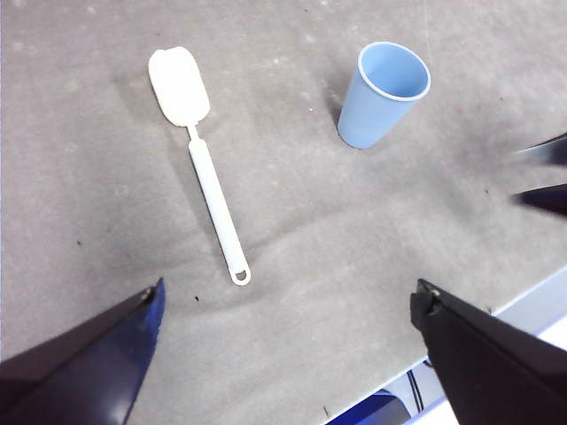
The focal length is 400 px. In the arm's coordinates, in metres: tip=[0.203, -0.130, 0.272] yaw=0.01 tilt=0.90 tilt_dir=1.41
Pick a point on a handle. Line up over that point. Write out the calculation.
Handle: at (239, 269)
Where the gripper would land: (229, 389)
Error right in the picture ≈ 0.001 m
Error up in the picture ≈ 0.109 m
Picture right, in the arm's axes = (cos(yaw), sin(yaw)) = (cos(0.01), sin(0.01)) = (1.000, 0.010)
Picture up, in the arm's axes = (-sin(yaw), cos(yaw)) = (-0.010, 1.000)
Move = error right * picture right + error up * picture up = 0.001 * (1.000, 0.010) + 0.109 * (-0.010, 1.000) = (0.000, 0.109) m
New position = tip + move = (0.203, -0.130) + (0.000, 0.109) = (0.203, -0.021) m
Length of the move = sqrt(0.000^2 + 0.109^2) = 0.109 m
Lined up to begin with (within 0.02 m)? 0.109 >= 0.02, so no
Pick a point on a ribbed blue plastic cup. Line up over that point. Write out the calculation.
Ribbed blue plastic cup: at (391, 80)
Where the gripper would land: (229, 389)
Error right in the picture ≈ 0.149 m
Error up in the picture ≈ 0.311 m
Picture right, in the arm's axes = (cos(yaw), sin(yaw)) = (cos(0.01), sin(0.01)) = (1.000, 0.010)
Picture up, in the arm's axes = (-sin(yaw), cos(yaw)) = (-0.010, 1.000)
Move = error right * picture right + error up * picture up = 0.149 * (1.000, 0.010) + 0.311 * (-0.010, 1.000) = (0.146, 0.312) m
New position = tip + move = (0.203, -0.130) + (0.146, 0.312) = (0.349, 0.182) m
Length of the move = sqrt(0.146^2 + 0.312^2) = 0.344 m
Lined up to begin with (within 0.02 m)? 0.344 >= 0.02, so no
